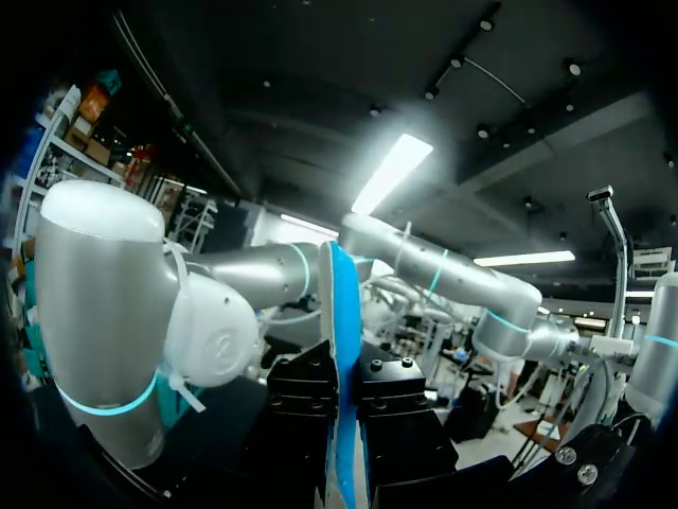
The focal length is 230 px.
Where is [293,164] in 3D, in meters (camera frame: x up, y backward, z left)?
(1.682, -3.611, 0.895)

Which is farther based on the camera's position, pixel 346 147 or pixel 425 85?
pixel 346 147

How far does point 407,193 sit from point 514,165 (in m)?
1.874

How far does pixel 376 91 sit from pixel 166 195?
4039 millimetres

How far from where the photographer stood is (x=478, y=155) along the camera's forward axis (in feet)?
6.425

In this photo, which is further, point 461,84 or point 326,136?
point 326,136

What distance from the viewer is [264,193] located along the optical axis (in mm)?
4583

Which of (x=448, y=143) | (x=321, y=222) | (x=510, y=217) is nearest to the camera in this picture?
(x=448, y=143)

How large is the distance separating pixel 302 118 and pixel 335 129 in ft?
1.508

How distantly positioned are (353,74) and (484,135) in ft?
4.575

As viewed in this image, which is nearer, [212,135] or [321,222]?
[212,135]

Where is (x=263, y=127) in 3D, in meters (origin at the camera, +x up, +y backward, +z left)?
(1.994, -2.773, 1.226)

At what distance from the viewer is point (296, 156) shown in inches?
130.92

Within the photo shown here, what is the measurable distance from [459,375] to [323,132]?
3.253 m

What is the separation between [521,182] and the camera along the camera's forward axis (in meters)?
2.044

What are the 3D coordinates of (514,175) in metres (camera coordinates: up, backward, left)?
(1.040, -2.008, -2.064)

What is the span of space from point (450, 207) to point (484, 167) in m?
1.350

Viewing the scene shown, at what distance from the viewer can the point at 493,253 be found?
12.931 feet

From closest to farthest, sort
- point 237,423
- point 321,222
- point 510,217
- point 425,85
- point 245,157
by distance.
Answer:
1. point 237,423
2. point 425,85
3. point 510,217
4. point 245,157
5. point 321,222

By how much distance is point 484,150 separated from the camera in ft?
6.021

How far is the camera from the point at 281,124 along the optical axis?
2.613 meters

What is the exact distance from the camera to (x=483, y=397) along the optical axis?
1415 millimetres

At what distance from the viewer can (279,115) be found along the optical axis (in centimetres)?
242.8
